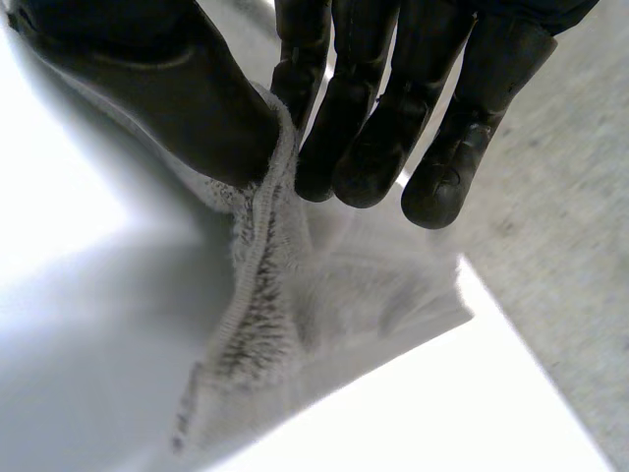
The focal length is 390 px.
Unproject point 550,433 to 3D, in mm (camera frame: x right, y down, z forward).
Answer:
(267, 223, 427)

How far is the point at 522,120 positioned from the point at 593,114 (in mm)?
81

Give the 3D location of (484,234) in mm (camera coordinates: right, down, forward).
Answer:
(255, 3, 570)

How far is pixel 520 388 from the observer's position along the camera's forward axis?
44.3cm

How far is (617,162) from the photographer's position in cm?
47.7

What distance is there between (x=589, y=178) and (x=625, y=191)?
0.134 feet

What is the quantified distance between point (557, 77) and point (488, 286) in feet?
0.982

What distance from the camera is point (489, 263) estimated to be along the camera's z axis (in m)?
0.566

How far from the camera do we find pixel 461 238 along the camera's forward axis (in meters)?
0.588

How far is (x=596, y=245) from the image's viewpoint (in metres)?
0.491

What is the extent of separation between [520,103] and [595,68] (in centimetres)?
8.9

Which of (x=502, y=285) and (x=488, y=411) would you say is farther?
(x=502, y=285)

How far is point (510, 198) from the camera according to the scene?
0.548 m

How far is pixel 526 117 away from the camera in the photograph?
534 mm

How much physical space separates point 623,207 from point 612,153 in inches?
2.71

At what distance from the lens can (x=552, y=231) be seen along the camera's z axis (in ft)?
1.703

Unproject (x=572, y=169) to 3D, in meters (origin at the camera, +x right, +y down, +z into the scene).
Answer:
(0.343, -0.083, 0.504)

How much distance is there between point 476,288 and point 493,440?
22.5 cm

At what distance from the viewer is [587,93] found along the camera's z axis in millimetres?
493

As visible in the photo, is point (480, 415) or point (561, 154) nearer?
point (480, 415)
